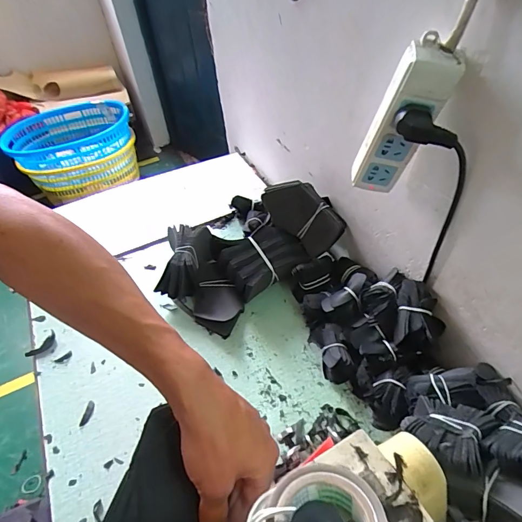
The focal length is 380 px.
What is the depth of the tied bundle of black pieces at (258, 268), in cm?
66.1
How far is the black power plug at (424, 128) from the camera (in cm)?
37.5
